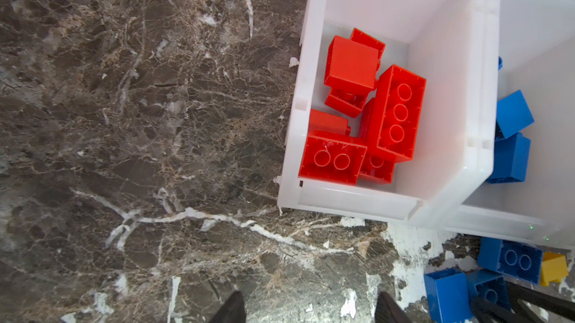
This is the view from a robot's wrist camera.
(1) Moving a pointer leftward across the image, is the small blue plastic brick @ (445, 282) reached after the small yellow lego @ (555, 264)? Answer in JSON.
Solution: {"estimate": "yes"}
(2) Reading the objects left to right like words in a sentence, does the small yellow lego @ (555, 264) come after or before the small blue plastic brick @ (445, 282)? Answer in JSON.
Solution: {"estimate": "after"}
